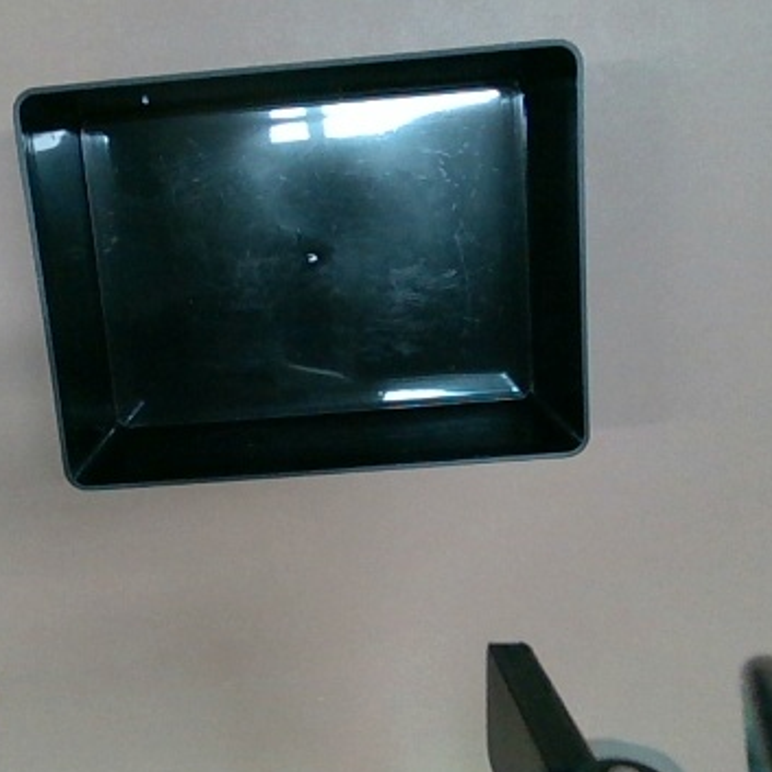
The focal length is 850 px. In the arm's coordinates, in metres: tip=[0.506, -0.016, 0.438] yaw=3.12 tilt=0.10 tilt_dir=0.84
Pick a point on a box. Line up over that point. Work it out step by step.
Box: pixel (335, 449)
Going straight down, the gripper lands at: (313, 315)
Gap right in the picture ≈ 0.017 m
Gap up in the picture ≈ -0.078 m
Picture right, in the arm's axes = (cos(yaw), sin(yaw)) = (cos(3.12), sin(3.12)) = (-1.000, 0.022)
Picture up, in the arm's axes = (-sin(yaw), cos(yaw)) = (-0.022, -1.000)
Move = gap right × picture right + gap up × picture up = 0.017 × (-1.000, 0.022) + (-0.078) × (-0.022, -1.000) = (-0.015, 0.078) m
Goal = tip + move = (0.506, -0.016) + (-0.015, 0.078) = (0.491, 0.062) m
Distance to move = √((-0.015)² + 0.078²) = 0.079 m
Lined up already (within 0.02 m)? 0.079 ≥ 0.02, so no
